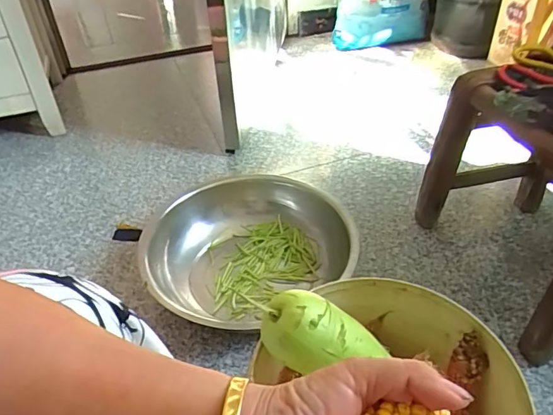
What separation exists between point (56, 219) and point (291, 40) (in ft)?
4.055

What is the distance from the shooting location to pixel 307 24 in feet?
6.261

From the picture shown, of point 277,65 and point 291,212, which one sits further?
point 277,65

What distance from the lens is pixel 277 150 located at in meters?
1.248

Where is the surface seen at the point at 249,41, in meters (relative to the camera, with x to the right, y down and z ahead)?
(-0.098, -0.600, 1.714)

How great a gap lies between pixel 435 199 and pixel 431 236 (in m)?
0.079

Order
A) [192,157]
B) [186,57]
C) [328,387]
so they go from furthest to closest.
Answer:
1. [186,57]
2. [192,157]
3. [328,387]

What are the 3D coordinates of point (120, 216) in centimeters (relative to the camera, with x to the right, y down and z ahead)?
(-34.3, 1.9, 104.0)

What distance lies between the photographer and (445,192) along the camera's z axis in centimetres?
96.6

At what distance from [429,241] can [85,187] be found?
2.589 ft

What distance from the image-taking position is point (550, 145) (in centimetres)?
66.3

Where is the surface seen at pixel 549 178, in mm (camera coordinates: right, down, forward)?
(574, -60, 996)

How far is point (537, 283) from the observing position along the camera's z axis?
86.9cm

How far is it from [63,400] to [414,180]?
100.8 centimetres

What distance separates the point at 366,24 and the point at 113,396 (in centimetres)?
179.0

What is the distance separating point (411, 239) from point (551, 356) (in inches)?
12.85

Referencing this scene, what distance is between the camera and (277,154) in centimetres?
123.0

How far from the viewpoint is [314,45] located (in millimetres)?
1820

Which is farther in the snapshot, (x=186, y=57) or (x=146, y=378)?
(x=186, y=57)

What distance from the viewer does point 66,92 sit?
1.587m

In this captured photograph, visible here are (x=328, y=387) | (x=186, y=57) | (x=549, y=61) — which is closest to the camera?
(x=328, y=387)

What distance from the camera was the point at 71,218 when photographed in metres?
1.042

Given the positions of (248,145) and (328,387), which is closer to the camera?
(328,387)
